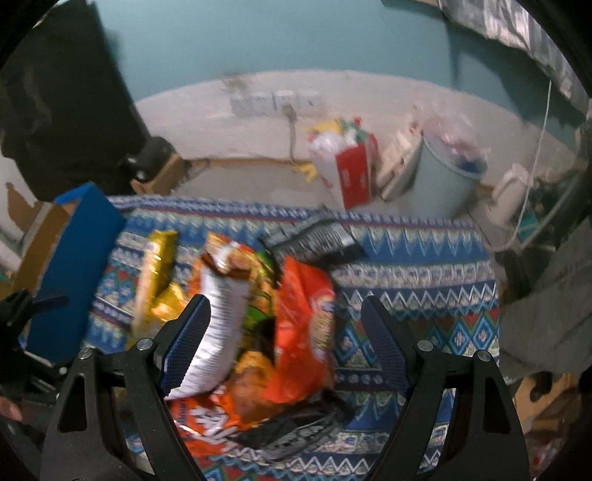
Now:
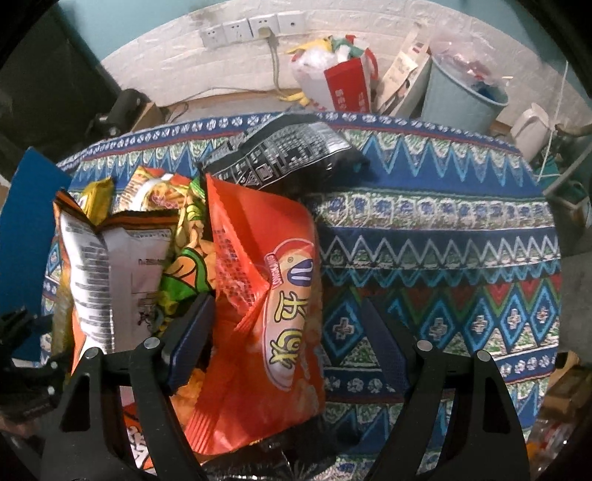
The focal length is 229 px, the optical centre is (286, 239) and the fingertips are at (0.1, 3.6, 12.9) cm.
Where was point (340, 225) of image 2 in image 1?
[345, 284]
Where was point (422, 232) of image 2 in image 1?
[394, 288]
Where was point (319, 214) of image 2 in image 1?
[333, 277]
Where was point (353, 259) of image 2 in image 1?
[352, 303]
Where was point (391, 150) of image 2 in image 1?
[378, 239]
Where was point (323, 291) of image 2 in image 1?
[335, 320]
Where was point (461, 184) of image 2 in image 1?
[423, 257]
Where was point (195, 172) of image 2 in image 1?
[255, 244]
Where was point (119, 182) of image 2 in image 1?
[182, 236]
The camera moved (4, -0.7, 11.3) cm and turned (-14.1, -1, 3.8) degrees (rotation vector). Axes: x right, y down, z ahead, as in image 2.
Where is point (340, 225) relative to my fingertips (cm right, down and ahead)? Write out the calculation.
Match in image 1: (345, 284)
Lens distortion: small
Corrected for the turn = (345, 284) rotated by (14.1, 1, -3.8) degrees = (349, 223)
Parallax in x = 349 - 340 = 9 px, too small to triangulate
Depth by eye ≈ 16.4 cm
Right of the camera ≈ 4.0 cm
Down from the camera ≈ -1.1 cm
From the fingertips = (right, down, depth) - fingertips = (4.0, -1.1, 16.4) - (0.1, 3.6, 12.9) = (3.9, -4.7, 3.5) cm
Between the fingers? no
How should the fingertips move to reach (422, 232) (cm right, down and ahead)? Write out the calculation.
Match in image 1: (394, 288)
Lens distortion: large, but it has little effect on this depth
Corrected for the turn = (394, 288) rotated by (14.1, 1, -3.8) degrees = (398, 224)
Parallax in x = 398 - 422 = -24 px
Pixels from centre = 398 - 286 = 112 px
Depth = (focal length × move right - pixels from centre × move ahead) / parallax = (229 × 4 - 112 × 11.3) / (-24) = (916 - 1265.6) / (-24) = -349.6 / (-24) = 14.6 cm
Right of the camera ≈ 10.0 cm
Down from the camera ≈ -0.5 cm
From the fingertips = (right, down, depth) - fingertips = (10.0, -0.5, 14.6) - (0.1, 3.6, 12.9) = (9.9, -4.1, 1.7) cm
Between the fingers? no
